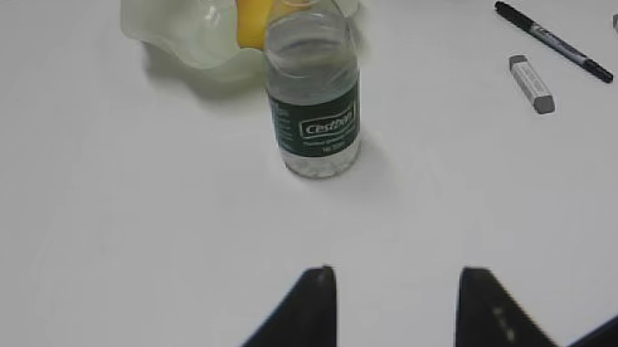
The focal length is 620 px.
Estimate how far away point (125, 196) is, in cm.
44.4
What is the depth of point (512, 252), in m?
0.411
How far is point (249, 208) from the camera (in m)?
0.436
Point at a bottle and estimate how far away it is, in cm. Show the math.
Position in the image: (312, 72)
Edges: (268, 62), (355, 56)
Span in the image = √((355 - 268)² + (62 - 56)²) = 87 px
Actual span ≈ 5.6 cm
Distance from the camera = focal length × actual span / span in the image = 620 × 5.6 / 87 = 39.9 cm
